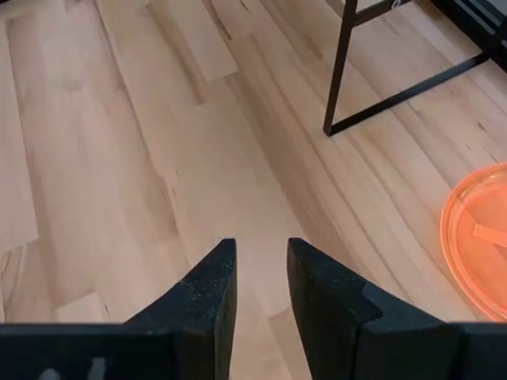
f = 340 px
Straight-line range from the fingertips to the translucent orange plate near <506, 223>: 30.5 centimetres.
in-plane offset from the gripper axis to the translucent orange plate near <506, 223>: Right by 23.4 centimetres / down by 7.6 centimetres.
